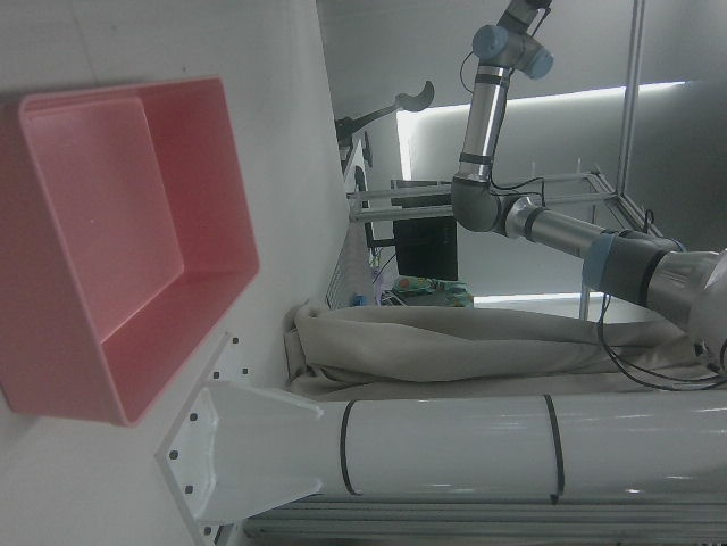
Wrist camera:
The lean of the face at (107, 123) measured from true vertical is 90°.
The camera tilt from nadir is 81°.
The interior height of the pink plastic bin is 9.7 cm.
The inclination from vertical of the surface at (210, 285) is 2°.
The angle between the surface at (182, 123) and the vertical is 2°.
